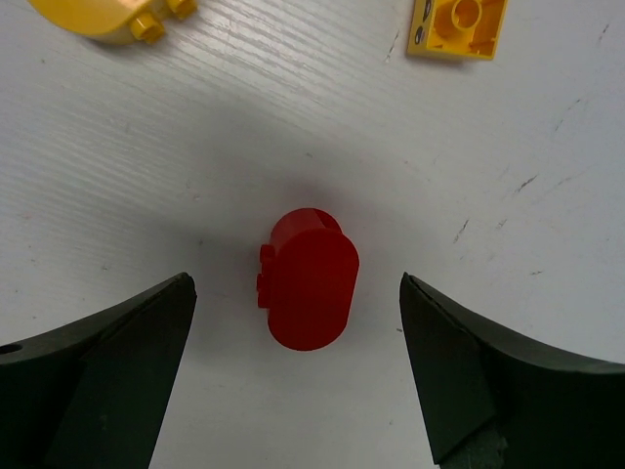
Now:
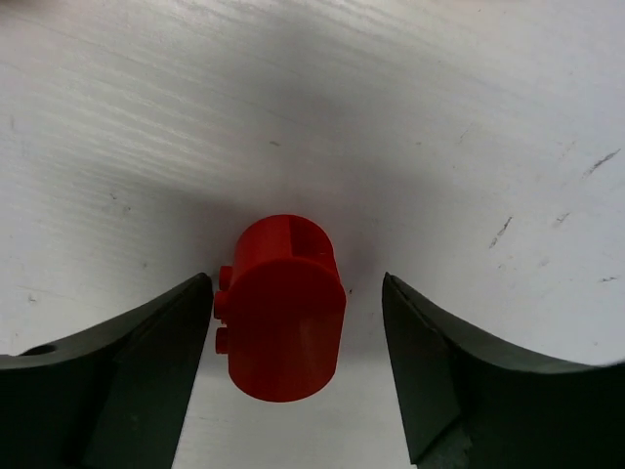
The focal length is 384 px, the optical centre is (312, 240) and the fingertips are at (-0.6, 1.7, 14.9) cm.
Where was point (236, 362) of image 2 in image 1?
[275, 315]
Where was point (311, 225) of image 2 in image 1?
[328, 217]
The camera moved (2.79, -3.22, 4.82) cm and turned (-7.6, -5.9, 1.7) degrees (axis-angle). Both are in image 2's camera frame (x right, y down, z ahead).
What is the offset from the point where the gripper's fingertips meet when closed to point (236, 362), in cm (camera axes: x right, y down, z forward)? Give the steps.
In image 1: (275, 315)
Lens distortion: small
Corrected for the turn = (275, 315) rotated by (7.6, 5.9, -1.7) degrees = (316, 263)
Shift in y = 263 - 362 = -99 px
Pixels from centre = 263 - 240 = 23 px
Depth = (focal length · move down - pixels from centre · move ahead) / shift = (384 · (-3.22) - 23 · 4.82) / (-99) = (-1236.48 - 110.86) / (-99) = -1347.34 / (-99) = 13.6 cm
Right of the camera = (x - centre x) · depth / focal length = (236 - 312) · 13.6 / 384 = -2.7 cm
Down from the camera = (y - centre y) · depth / focal length = (362 - 240) · 13.6 / 384 = 4.3 cm
From the fingertips = (right, down, depth) - fingertips = (-2.7, 4.3, 13.6) - (-0.6, 1.7, 14.9) = (-2.1, 2.6, -1.3) cm
Between the fingers? maybe
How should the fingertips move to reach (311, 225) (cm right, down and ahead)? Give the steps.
In image 1: (328, 217)
Lens distortion: small
Corrected for the turn = (328, 217) rotated by (7.6, 5.9, -1.7) degrees = (367, 164)
Shift in y = 164 - 225 = -61 px
Pixels from centre = 164 - 240 = -76 px
Depth = (focal length · move down - pixels from centre · move ahead) / shift = (384 · (-3.22) - (-76) · 4.82) / (-61) = (-1236.48 - (-366.32)) / (-61) = -870.16 / (-61) = 14.3 cm
Right of the camera = (x - centre x) · depth / focal length = (311 - 312) · 14.3 / 384 = 0.0 cm
Down from the camera = (y - centre y) · depth / focal length = (225 - 240) · 14.3 / 384 = -0.6 cm
From the fingertips = (right, down, depth) - fingertips = (0.0, -0.6, 14.3) - (-0.6, 1.7, 14.9) = (0.6, -2.3, -0.6) cm
Between the fingers? no
